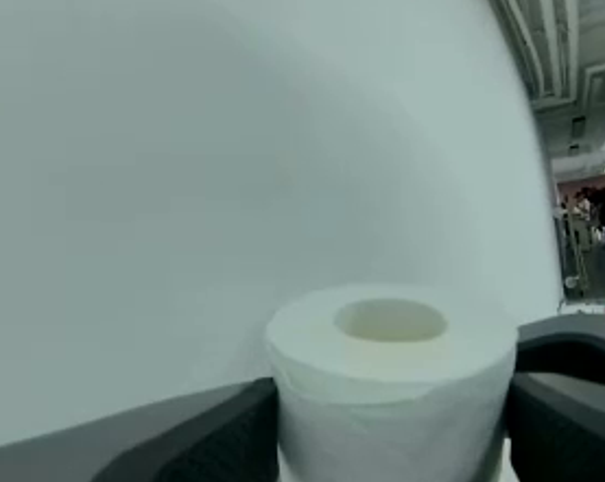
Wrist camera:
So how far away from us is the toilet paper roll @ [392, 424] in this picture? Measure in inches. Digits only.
3.1

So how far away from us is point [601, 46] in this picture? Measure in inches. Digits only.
80.5

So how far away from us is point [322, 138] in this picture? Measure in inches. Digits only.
10.9

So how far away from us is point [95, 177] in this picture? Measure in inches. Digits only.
5.9

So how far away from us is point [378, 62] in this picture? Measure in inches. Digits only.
14.6

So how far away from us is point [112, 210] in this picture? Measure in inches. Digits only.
6.1

